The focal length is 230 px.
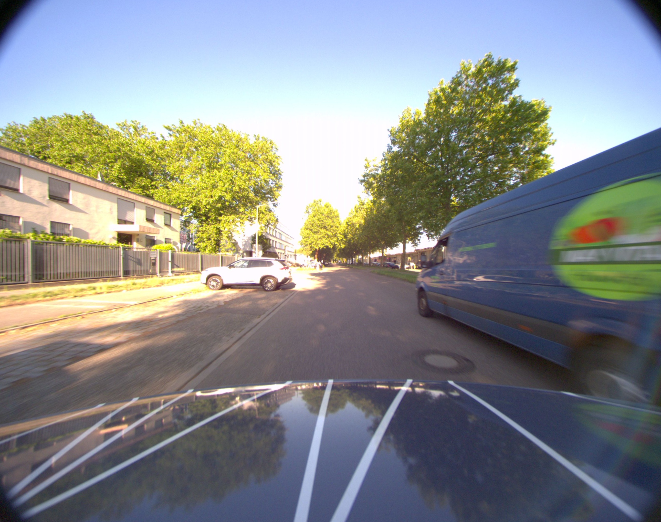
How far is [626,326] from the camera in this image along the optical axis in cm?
186

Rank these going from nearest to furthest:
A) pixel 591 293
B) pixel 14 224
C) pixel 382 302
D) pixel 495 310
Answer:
1. pixel 591 293
2. pixel 495 310
3. pixel 382 302
4. pixel 14 224

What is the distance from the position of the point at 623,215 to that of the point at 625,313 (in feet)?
2.78

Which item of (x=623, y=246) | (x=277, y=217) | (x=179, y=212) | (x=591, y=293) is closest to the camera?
(x=623, y=246)

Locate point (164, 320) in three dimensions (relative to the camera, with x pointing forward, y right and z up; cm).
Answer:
(644, -460, -165)

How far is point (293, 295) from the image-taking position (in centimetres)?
1153

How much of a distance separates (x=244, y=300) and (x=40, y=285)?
9.51 meters

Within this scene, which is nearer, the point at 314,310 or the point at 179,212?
the point at 314,310

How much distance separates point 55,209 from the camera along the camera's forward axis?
49.0 ft

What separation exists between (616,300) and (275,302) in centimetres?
882

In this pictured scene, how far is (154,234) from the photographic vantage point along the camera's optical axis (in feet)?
67.9

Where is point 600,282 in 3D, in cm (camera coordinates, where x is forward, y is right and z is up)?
(209, 244, -19)

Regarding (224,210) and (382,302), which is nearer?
(382,302)

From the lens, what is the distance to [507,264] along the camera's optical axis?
3.25 metres

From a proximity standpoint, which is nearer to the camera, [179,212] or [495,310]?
[495,310]

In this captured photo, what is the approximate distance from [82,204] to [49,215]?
2231 millimetres

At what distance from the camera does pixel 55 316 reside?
621 centimetres

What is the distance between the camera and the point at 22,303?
7.43 m

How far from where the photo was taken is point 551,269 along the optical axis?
8.49ft

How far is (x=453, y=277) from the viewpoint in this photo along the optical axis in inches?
185

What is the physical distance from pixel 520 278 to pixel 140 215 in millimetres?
27560

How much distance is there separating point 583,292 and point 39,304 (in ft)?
41.4

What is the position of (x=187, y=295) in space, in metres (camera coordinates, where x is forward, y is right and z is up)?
(10.36, -6.35, -1.51)
